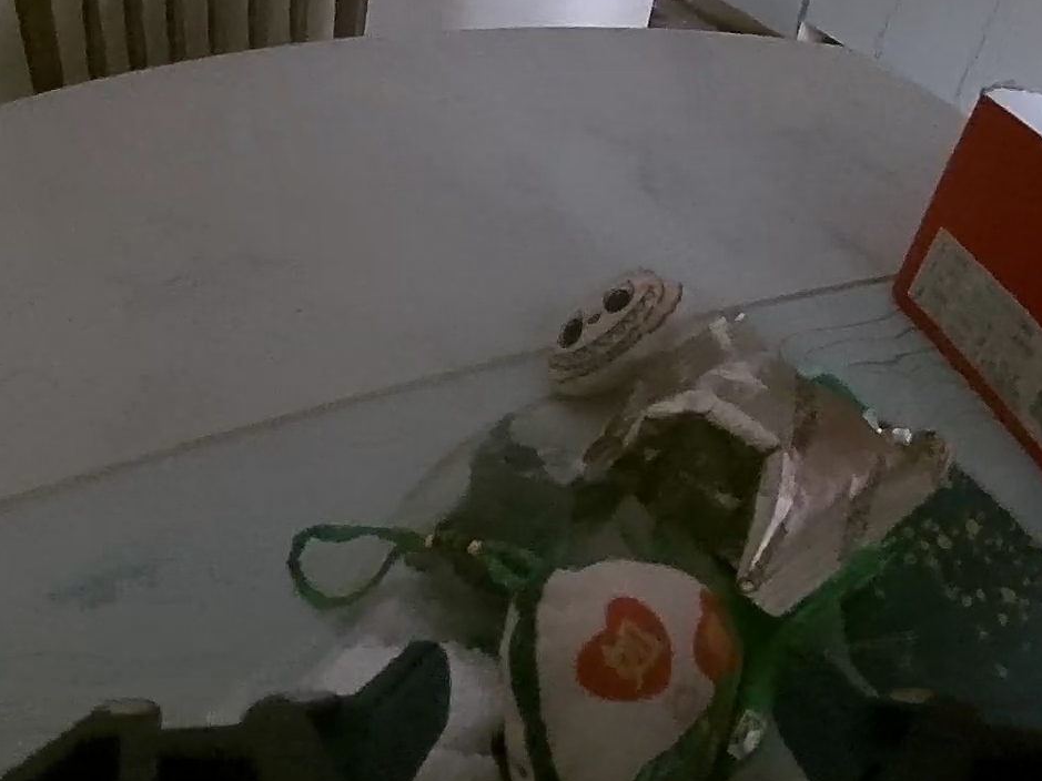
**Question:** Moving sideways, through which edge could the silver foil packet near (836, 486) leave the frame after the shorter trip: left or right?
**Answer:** right

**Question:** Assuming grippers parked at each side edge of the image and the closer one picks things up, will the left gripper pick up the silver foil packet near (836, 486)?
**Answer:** no

